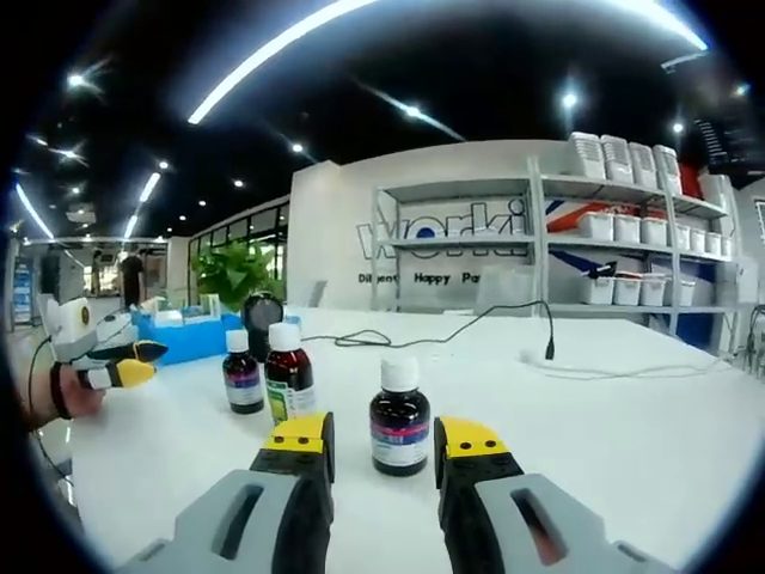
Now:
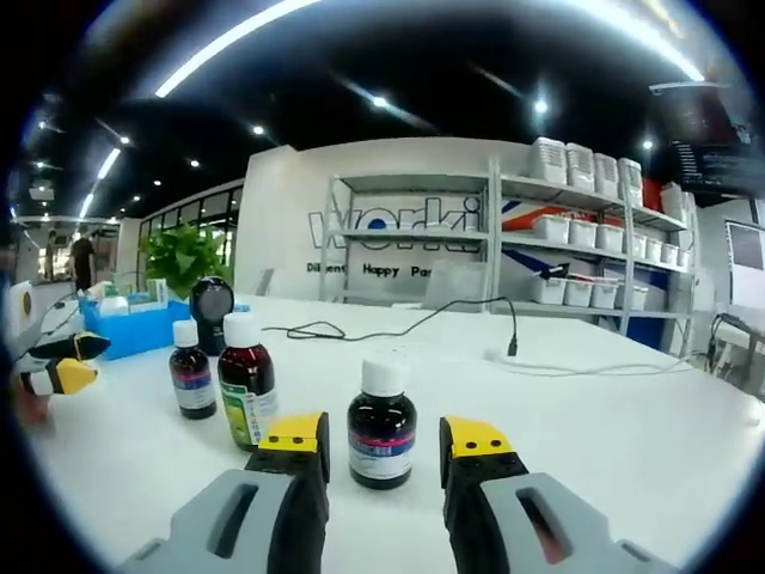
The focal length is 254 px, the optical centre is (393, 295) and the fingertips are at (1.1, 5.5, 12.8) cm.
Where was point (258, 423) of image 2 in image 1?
[297, 415]
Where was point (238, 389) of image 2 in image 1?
[280, 385]
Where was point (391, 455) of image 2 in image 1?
[404, 443]
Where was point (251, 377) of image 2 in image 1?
[292, 376]
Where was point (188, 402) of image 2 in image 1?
[237, 399]
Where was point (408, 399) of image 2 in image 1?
[423, 395]
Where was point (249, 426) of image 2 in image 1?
[288, 416]
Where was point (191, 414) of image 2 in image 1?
[240, 409]
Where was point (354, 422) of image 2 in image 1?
[375, 415]
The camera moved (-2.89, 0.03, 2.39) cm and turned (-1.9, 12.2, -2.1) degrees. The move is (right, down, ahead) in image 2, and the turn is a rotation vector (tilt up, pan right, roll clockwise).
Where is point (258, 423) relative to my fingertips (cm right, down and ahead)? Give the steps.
In image 1: (297, 415)
Lens distortion: too large to triangulate
Depth ≈ 15.9 cm
Right of the camera ≈ -10.5 cm
Down from the camera ≈ 10.1 cm
From the fingertips = (right, down, depth) - fingertips = (-10.5, 10.1, 15.9) - (1.1, 5.5, 12.8) = (-11.6, 4.6, 3.1) cm
If I closed now, would that point be between the fingertips? no
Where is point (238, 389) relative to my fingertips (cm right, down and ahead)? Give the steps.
In image 1: (280, 385)
Lens distortion: too large to triangulate
Depth ≈ 15.1 cm
Right of the camera ≈ -11.4 cm
Down from the camera ≈ 6.9 cm
From the fingertips = (right, down, depth) - fingertips = (-11.4, 6.9, 15.1) - (1.1, 5.5, 12.8) = (-12.5, 1.4, 2.3) cm
If I closed now, would that point be between the fingertips? no
